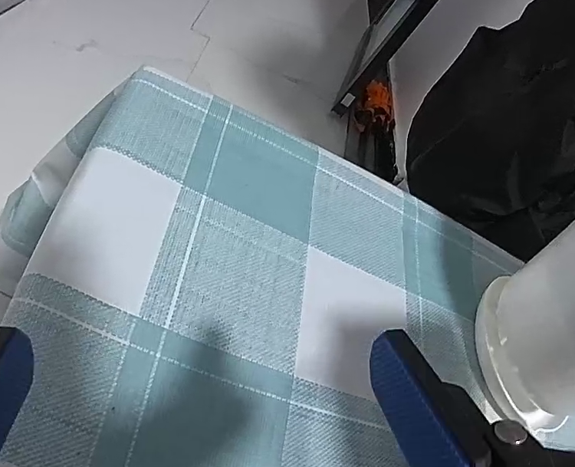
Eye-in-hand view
What distance is the point at (32, 60) from the camera at?
1. 28.8 inches 2. 14.8 inches
-> 1.
distance camera the point at (311, 321)
1. 15.4 inches 2. 27.2 inches 3. 8.7 inches 4. 48.1 inches
-> 3.
Distance between the point at (431, 286) and the point at (6, 402) please
1. 17.2 inches 2. 9.9 inches
-> 2.
Compare the point at (516, 322) with the point at (245, 63): which one is closer to the camera?
1. the point at (516, 322) 2. the point at (245, 63)
-> 1.
Straight-line distance, the point at (516, 322) to the point at (412, 278)?
1. 2.8 inches 2. 5.1 inches 3. 1.5 inches
-> 1.
Need depth of the point at (431, 286) from the camera.
1. 16.6 inches 2. 11.3 inches
-> 2.
whats closer to the camera the point at (6, 402) or the point at (412, 278)
1. the point at (6, 402) 2. the point at (412, 278)
-> 1.
